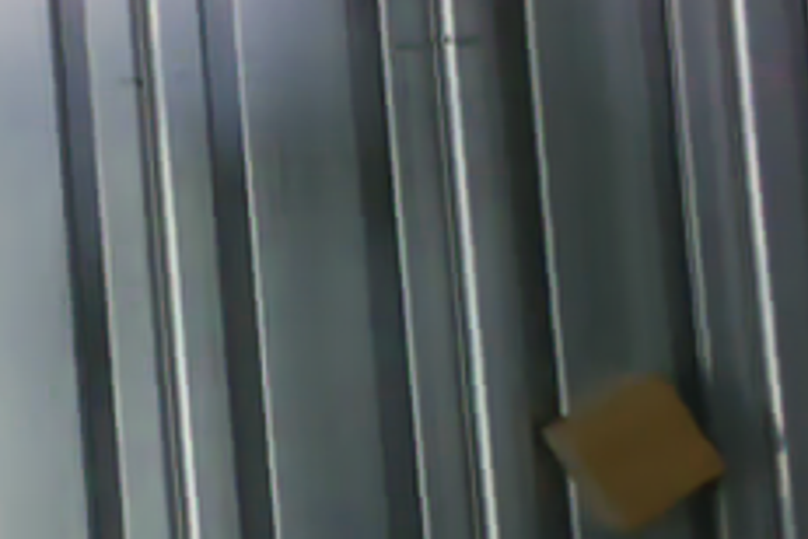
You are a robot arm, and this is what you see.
Estimate the tan cube at (627,442)'s real width, not how big it looks in the image. Give it in millimeters.
Answer: 32 mm
Let me know the depth of the tan cube at (627,442). Give it in millimeters.
Answer: 389 mm
